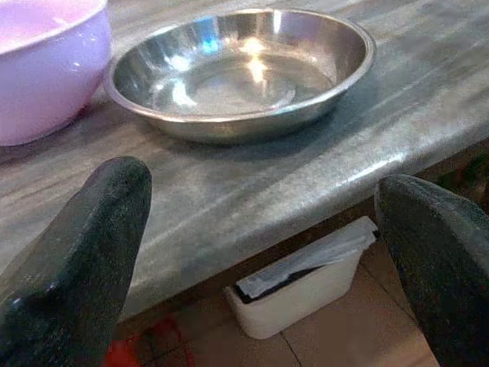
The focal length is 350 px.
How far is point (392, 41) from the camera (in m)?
0.256
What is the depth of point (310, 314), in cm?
84.6
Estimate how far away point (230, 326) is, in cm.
84.5
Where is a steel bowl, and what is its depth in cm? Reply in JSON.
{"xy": [241, 71], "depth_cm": 23.9}
